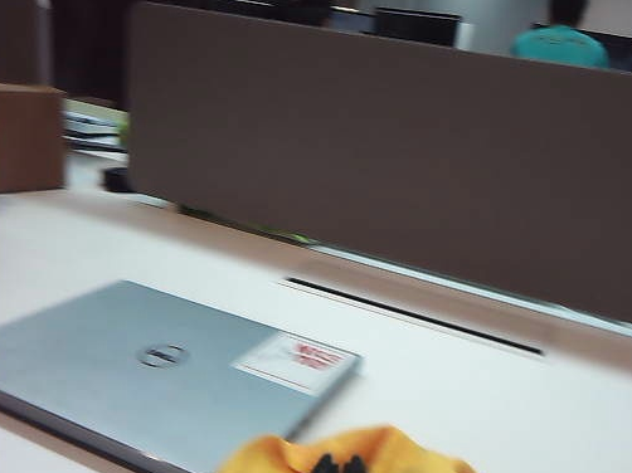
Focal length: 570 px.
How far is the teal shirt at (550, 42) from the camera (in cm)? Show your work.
Actual size ≈ 45.0 cm
Endpoints: (516, 37), (605, 50)
Apparent size = √((605 - 516)² + (50 - 37)²) = 90 px
Distance = focal length × actual size / apparent size = 570 × 45.0 / 90 = 285.0 cm
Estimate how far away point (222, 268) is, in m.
0.822
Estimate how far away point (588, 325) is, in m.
0.819
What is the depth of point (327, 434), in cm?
50.8
